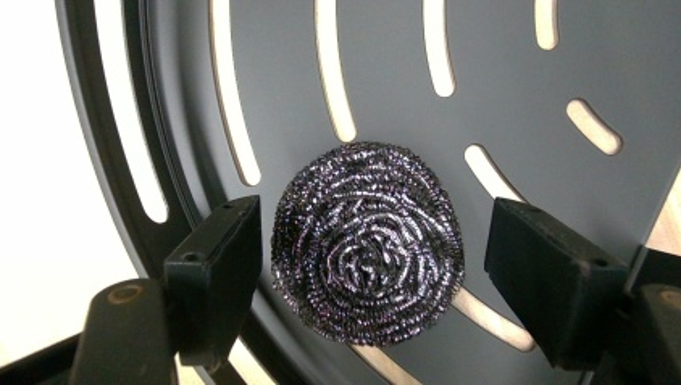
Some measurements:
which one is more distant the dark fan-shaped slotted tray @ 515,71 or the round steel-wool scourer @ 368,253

That's the dark fan-shaped slotted tray.

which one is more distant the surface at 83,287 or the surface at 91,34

That's the surface at 83,287.

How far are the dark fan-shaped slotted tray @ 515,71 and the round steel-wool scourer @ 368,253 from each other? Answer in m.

I'd say 0.091 metres.

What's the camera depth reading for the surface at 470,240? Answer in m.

Looks like 0.136 metres.

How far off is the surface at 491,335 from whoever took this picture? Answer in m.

It's roughly 0.138 metres from the lens.

